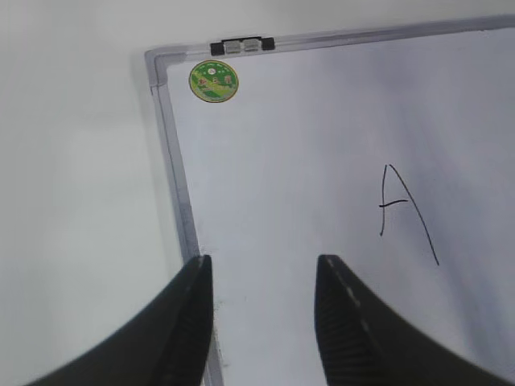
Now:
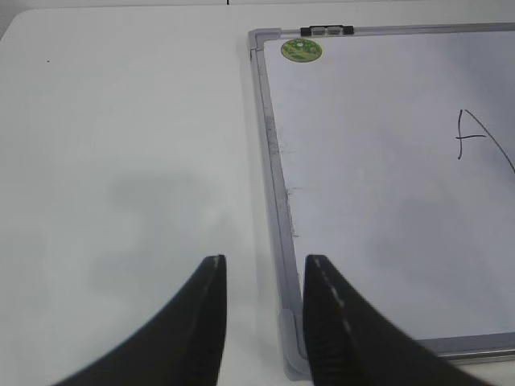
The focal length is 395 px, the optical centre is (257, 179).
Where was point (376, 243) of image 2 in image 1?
[307, 362]
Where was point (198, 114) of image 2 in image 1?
[99, 203]
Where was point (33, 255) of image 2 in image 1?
out of view
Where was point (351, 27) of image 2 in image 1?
[271, 40]
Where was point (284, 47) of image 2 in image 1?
[193, 77]
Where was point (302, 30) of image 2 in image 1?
[212, 46]
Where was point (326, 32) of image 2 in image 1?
[242, 49]
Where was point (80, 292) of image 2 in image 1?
out of view
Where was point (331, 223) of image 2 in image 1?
[263, 344]
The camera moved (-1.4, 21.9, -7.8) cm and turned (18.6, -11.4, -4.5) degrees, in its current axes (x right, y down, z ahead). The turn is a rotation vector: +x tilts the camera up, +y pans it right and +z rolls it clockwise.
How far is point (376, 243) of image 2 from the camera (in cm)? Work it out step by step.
Same point in image 1: (307, 362)
Lens distortion: small
Corrected for the turn = (307, 362) rotated by (-18.6, 11.4, 4.5) degrees = (390, 578)
Shift in y = 578 - 243 = 335 px
Pixels from centre = 578 - 179 = 399 px
Depth = (focal length * move down - pixels from centre * move ahead) / shift = (395 * 21.9 - 399 * (-7.8)) / 335 = (8650.5 - (-3112.2)) / 335 = 11762.7 / 335 = 35.1 cm
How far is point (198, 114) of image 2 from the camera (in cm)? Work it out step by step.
Same point in image 1: (99, 203)
Lens distortion: small
Corrected for the turn = (99, 203) rotated by (-18.6, 11.4, 4.5) degrees = (171, 324)
Shift in y = 324 - 114 = 210 px
Pixels from centre = 324 - 179 = 145 px
Depth = (focal length * move down - pixels from centre * move ahead) / shift = (395 * 21.9 - 145 * (-7.8)) / 210 = (8650.5 - (-1131)) / 210 = 9781.5 / 210 = 46.6 cm
